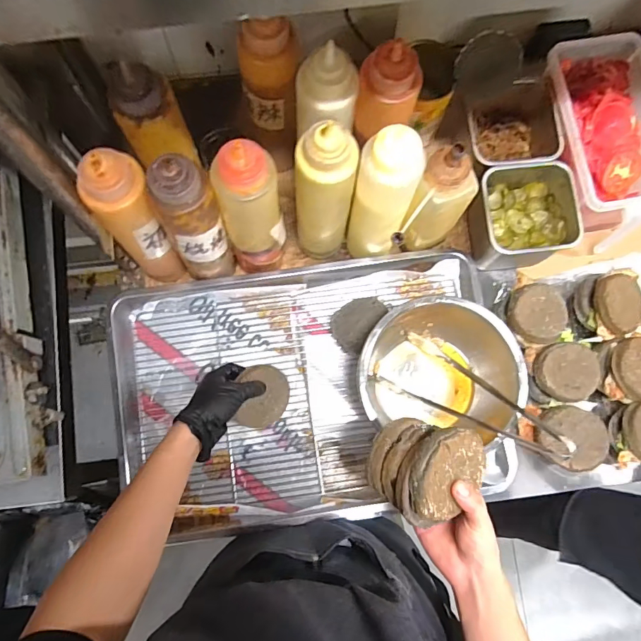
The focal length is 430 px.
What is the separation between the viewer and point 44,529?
38.68 inches

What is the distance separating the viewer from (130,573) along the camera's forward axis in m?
0.39

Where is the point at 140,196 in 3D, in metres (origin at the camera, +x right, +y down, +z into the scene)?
(-0.217, -0.142, 0.543)

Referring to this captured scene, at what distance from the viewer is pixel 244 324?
28.26 inches

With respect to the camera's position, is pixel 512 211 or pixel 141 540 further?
pixel 512 211

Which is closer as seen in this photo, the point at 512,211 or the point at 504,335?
the point at 504,335

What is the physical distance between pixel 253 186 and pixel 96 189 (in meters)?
0.18

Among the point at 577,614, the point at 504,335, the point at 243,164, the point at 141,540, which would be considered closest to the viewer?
the point at 141,540

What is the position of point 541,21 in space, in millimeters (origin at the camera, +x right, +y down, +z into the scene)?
(363, -481, 799)

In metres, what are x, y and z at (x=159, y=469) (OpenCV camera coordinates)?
(-0.178, 0.167, 0.455)

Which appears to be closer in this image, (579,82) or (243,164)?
(243,164)

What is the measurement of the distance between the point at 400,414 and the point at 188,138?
0.50m

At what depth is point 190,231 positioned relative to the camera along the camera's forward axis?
21.45 inches

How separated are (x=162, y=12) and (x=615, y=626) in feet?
6.33

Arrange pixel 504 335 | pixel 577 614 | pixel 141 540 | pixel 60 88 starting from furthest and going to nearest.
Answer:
pixel 577 614
pixel 60 88
pixel 504 335
pixel 141 540

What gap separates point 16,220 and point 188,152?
0.28 m

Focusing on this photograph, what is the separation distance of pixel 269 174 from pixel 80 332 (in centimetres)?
116.5

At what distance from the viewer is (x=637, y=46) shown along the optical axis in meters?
0.70

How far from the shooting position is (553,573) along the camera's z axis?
1.31m

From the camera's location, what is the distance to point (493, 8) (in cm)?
83.1

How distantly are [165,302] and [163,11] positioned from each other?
433 mm

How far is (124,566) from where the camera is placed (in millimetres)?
386

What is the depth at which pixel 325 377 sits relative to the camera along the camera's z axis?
704 mm
